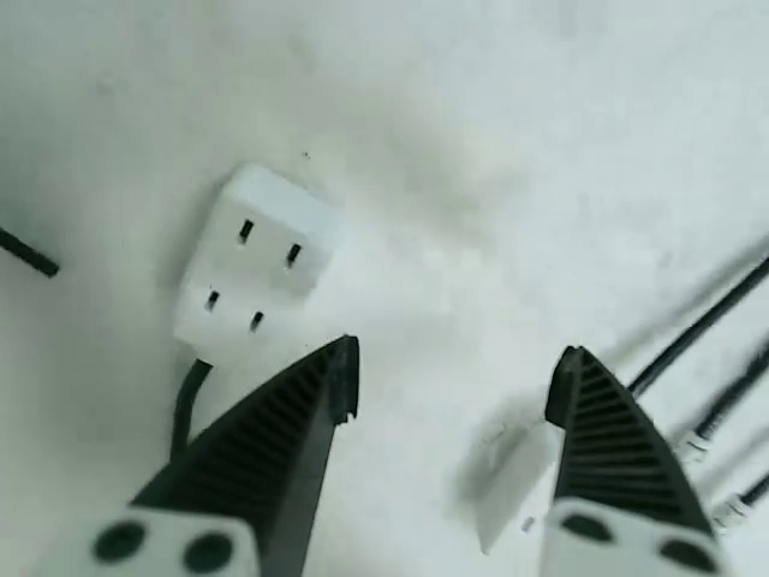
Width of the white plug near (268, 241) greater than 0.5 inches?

yes

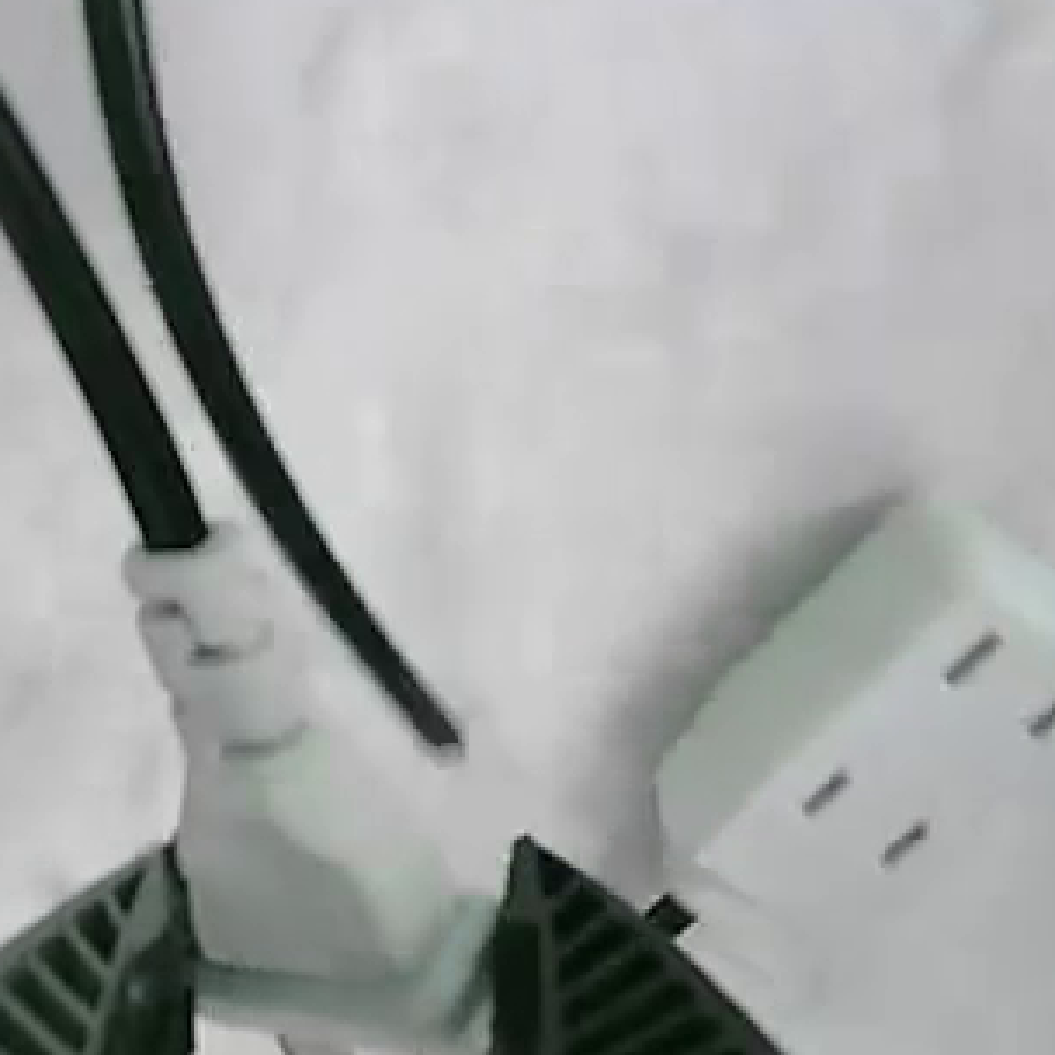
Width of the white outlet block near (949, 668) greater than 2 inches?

no

